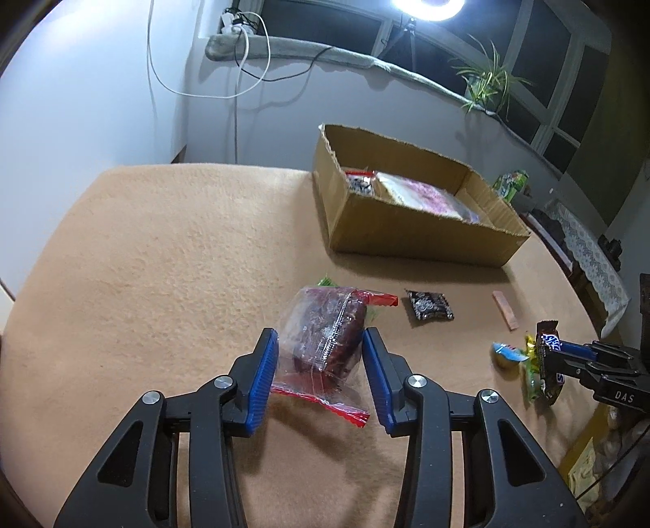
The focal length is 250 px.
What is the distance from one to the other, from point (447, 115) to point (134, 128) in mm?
806

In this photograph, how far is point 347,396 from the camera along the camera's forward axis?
10.6cm

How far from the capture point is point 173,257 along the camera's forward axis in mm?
168

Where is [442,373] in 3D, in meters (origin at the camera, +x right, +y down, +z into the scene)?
(0.089, 0.075, 0.155)

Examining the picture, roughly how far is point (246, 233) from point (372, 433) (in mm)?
175

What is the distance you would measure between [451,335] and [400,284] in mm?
63

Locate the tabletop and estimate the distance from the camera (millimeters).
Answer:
(163, 264), 161 millimeters

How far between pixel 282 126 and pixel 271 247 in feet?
1.79

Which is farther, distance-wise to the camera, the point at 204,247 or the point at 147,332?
the point at 204,247

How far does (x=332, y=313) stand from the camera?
118 millimetres

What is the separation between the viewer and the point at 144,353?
116 millimetres

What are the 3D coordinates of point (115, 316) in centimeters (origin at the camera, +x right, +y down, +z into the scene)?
(-13.7, 3.1, 12.4)

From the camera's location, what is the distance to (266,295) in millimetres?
168

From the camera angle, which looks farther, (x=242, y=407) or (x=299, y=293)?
(x=299, y=293)

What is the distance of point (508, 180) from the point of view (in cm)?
72.2

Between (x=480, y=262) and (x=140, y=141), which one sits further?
(x=140, y=141)

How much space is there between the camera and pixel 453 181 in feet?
1.13

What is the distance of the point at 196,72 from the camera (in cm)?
42.6
